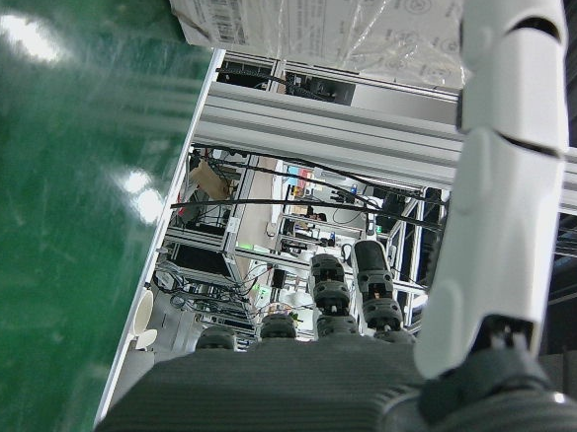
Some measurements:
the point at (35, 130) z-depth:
12 cm
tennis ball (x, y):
Not in frame
